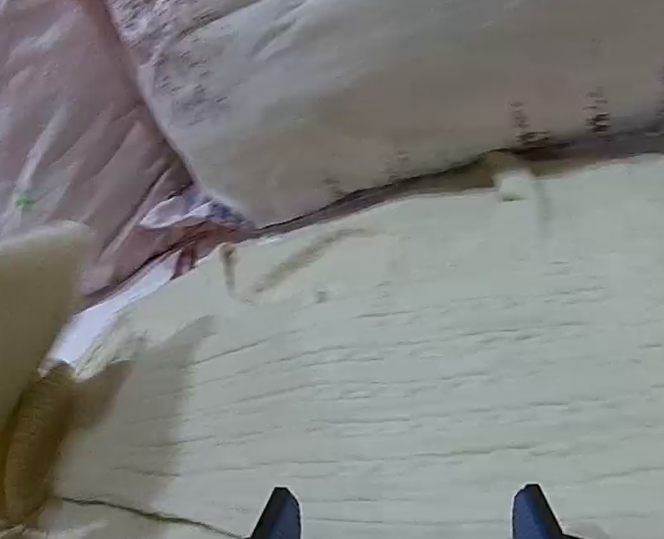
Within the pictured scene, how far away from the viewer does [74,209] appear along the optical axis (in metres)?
0.382

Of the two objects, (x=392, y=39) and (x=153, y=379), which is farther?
(x=153, y=379)

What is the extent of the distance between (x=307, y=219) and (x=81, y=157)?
194mm

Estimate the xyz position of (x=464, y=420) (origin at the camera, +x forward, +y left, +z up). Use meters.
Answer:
(0.172, -0.047, -0.053)

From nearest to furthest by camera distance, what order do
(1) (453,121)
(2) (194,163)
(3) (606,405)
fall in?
(3) (606,405)
(1) (453,121)
(2) (194,163)

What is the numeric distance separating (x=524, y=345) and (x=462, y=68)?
0.437ft

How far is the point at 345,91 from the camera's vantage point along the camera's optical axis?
25.1 cm

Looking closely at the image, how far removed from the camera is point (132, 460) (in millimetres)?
248

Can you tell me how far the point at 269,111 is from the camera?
275 mm

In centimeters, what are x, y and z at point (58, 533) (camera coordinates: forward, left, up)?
(23.6, 16.4, -13.9)

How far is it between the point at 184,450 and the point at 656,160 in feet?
0.907

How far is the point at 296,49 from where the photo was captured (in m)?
0.245

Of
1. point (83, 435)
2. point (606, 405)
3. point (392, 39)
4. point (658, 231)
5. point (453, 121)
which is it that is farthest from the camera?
point (83, 435)

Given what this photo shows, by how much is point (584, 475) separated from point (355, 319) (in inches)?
5.10

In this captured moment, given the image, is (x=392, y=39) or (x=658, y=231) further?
(x=392, y=39)

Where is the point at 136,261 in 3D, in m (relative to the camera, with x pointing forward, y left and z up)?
(0.421, 0.168, 0.012)

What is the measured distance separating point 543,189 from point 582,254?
0.054m

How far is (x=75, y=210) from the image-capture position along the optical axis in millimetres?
382

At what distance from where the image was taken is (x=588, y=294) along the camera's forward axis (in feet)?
0.611

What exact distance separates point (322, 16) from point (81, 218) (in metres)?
0.262

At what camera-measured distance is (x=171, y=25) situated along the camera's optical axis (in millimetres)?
267

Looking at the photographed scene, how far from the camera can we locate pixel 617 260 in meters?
0.191
